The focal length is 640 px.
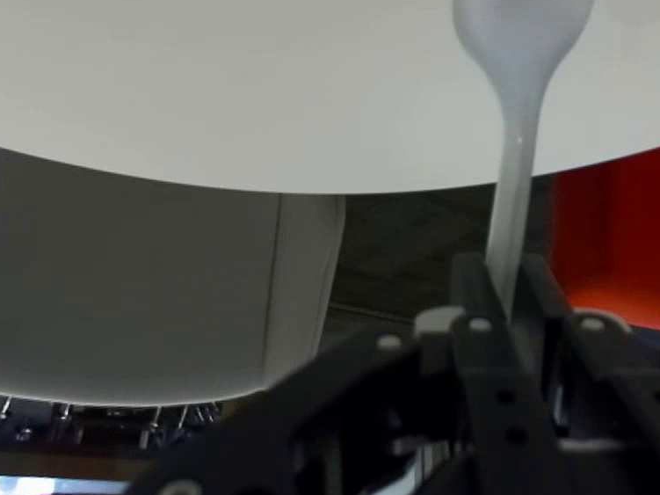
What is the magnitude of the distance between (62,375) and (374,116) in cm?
60.1

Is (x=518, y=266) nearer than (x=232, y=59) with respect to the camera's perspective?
Yes

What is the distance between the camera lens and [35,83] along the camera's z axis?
45.1 cm

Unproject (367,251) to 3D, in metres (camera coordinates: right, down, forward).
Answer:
(0.157, 0.017, 2.624)

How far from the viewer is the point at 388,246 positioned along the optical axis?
2.560 metres

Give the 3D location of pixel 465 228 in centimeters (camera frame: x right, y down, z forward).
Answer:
(50.7, -7.3, 237.8)

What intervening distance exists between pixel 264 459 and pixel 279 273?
821 mm

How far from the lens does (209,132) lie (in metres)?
0.492

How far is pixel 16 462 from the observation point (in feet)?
7.093

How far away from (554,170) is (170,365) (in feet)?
1.905

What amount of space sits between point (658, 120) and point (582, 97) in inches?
2.71

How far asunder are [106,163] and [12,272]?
0.406 metres

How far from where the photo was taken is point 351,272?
9.279 feet

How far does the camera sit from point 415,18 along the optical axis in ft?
1.213

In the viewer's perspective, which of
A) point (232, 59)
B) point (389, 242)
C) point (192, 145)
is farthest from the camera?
point (389, 242)

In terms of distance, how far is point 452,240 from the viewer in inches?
97.64

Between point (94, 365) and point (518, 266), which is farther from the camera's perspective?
point (94, 365)

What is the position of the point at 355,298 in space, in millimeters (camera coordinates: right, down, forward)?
(127, 246, 3131)

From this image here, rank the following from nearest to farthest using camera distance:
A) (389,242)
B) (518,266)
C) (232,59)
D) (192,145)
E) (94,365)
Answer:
(518,266) → (232,59) → (192,145) → (94,365) → (389,242)

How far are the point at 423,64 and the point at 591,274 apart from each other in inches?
17.33

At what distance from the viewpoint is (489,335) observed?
124mm

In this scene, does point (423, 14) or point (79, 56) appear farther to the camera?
point (79, 56)

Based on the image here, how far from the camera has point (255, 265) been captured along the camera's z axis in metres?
0.916
